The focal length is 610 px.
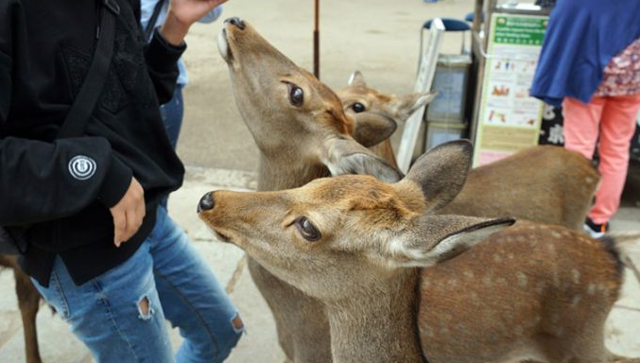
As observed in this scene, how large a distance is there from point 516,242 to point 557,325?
382mm

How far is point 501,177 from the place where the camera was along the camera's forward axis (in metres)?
3.60

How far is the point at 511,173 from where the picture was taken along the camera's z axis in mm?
3641

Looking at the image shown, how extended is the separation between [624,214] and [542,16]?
1.75m

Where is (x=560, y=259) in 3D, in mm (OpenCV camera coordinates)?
(1025, 332, 2631)

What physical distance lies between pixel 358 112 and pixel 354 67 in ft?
18.2

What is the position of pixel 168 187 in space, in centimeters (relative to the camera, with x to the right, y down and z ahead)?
(-45, 2, 179)

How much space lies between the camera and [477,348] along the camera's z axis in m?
2.55

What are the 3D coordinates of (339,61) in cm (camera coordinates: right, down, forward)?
(30, -182, 916)

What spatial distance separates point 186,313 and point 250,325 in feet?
4.51

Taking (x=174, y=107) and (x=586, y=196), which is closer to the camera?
(x=174, y=107)

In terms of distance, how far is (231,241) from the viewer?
181 centimetres

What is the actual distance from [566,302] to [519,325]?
229mm

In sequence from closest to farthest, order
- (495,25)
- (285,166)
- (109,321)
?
(109,321)
(285,166)
(495,25)

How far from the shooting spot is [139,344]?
183 cm

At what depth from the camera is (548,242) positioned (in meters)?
2.67

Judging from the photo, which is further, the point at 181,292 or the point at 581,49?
the point at 581,49

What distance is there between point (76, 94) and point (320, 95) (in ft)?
4.16

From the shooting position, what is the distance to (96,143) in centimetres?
144

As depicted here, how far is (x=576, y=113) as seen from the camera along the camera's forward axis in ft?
13.7

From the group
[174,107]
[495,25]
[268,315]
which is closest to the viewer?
[174,107]

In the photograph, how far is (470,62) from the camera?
5684 mm

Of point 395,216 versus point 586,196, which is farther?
point 586,196
